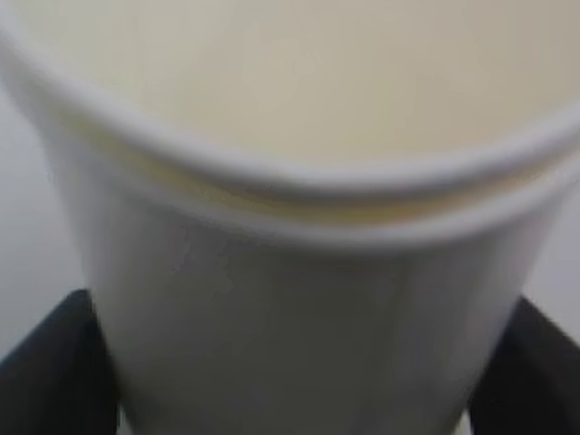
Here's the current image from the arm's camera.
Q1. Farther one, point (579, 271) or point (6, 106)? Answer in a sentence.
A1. I'd go with point (6, 106).

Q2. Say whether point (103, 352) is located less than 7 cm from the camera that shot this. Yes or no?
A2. No.

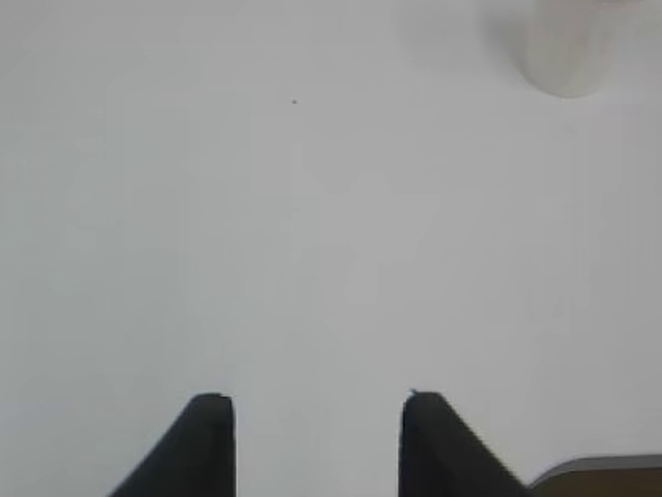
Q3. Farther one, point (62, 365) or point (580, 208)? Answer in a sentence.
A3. I'd go with point (580, 208).

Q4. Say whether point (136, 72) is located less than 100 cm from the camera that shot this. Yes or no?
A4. Yes.

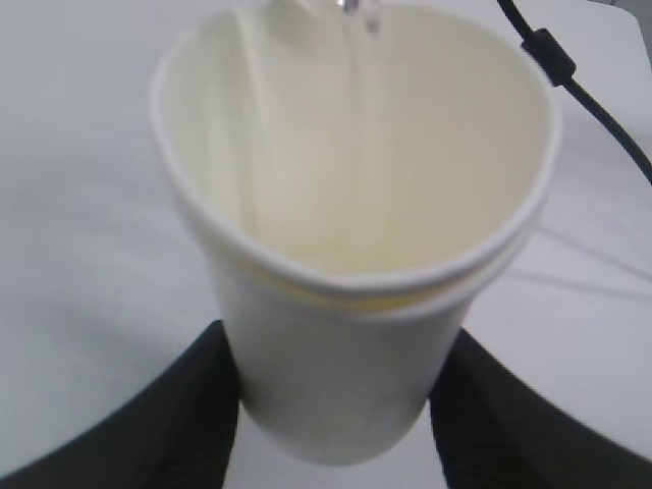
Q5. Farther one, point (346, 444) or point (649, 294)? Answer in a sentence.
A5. I'd go with point (649, 294).

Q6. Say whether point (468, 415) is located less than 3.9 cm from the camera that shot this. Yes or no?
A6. No.

